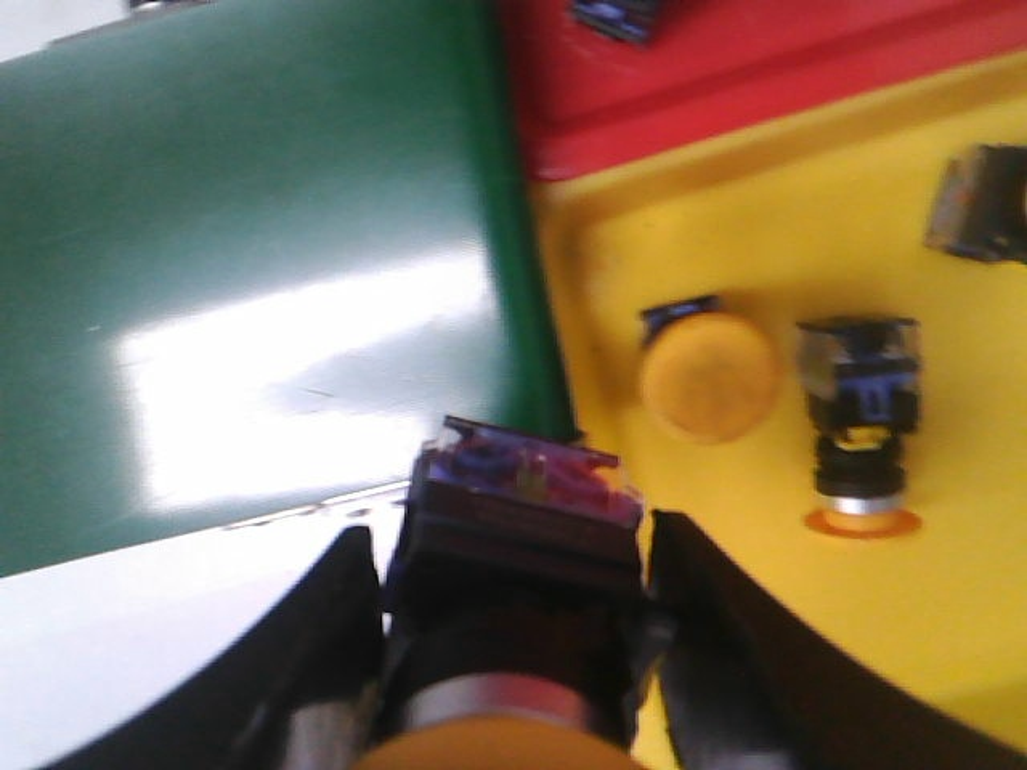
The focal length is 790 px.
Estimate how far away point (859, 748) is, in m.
0.061
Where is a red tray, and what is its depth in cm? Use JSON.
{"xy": [726, 64], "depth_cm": 27.9}
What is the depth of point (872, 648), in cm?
30.3
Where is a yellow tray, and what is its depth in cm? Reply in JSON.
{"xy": [793, 217], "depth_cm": 28.6}
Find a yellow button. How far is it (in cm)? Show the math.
Position in the image: (711, 369)
Endpoints: (663, 329), (756, 422)
Size in pixels = √((756 − 663)² + (422 − 329)²) = 132 px
Physical size ≈ 3.7 cm
Distance from the camera = focal length × physical size ÷ size in pixels = 790 × 3.7 ÷ 132 = 22.1 cm
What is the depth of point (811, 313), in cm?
28.9
